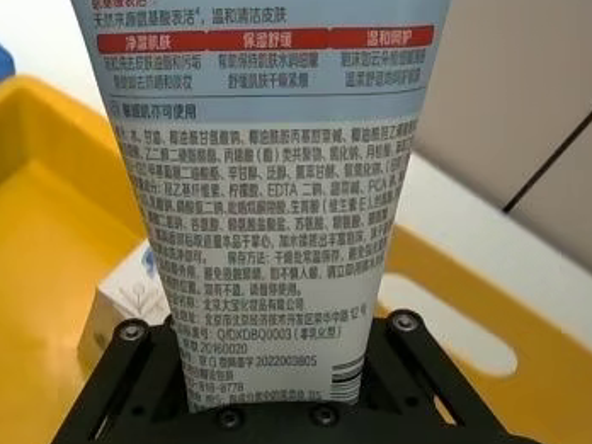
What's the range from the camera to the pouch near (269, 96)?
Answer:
Depth: 94 millimeters.
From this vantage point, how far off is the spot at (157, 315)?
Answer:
Approximately 277 millimeters.
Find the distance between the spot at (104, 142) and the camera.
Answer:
356 millimeters or so.
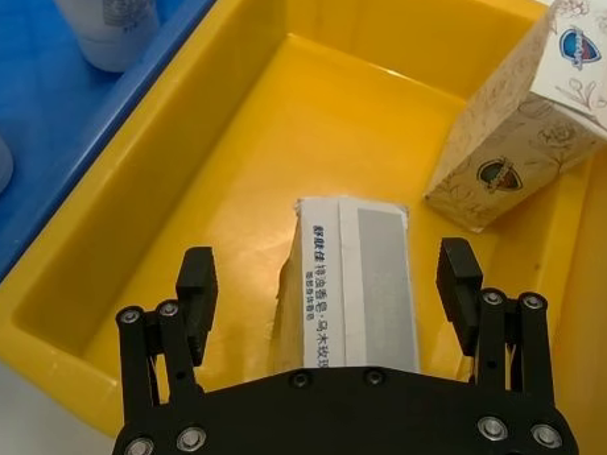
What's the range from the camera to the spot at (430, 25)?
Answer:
Depth: 261 millimeters.
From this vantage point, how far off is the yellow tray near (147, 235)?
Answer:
Approximately 238 millimeters.
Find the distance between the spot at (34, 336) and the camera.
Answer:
171 millimeters or so.
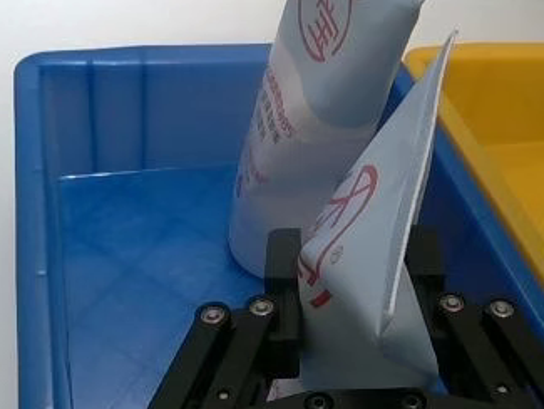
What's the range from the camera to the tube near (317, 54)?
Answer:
Depth: 225 millimeters.
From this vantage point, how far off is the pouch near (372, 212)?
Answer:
Approximately 148 millimeters.
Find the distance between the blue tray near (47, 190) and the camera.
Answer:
254 millimeters or so.
